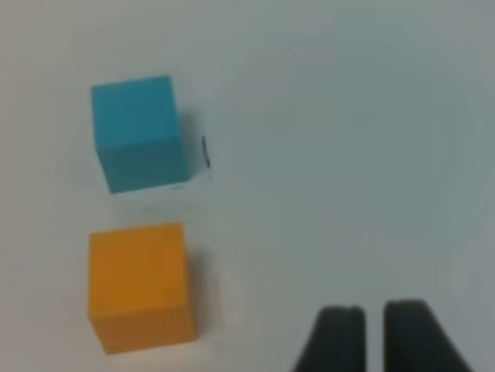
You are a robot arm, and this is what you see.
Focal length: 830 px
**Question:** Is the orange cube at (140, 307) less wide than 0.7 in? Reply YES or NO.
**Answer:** NO

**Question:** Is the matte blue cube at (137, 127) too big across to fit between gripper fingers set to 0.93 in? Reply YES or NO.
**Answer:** YES

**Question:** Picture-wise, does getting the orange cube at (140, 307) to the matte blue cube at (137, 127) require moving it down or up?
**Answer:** up

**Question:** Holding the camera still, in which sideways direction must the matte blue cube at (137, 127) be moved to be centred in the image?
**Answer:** right

